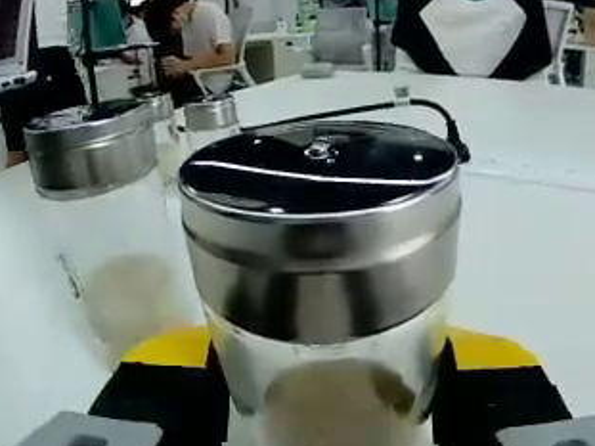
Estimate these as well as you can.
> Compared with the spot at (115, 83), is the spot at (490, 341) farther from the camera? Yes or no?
no
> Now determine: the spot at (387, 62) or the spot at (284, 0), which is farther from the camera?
Of the two, the spot at (387, 62) and the spot at (284, 0), the farther is the spot at (284, 0).
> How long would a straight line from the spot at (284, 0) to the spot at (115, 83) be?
As the crow flies, the spot at (284, 0) to the spot at (115, 83) is 416.1 centimetres.
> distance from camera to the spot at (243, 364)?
The range from the camera to the spot at (243, 364) is 7.8 centimetres.
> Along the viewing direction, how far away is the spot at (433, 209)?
The spot at (433, 209) lies at roughly 6.2 centimetres from the camera.
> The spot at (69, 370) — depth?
Relative to the camera, the spot at (69, 370) sits at a depth of 17.5 centimetres.
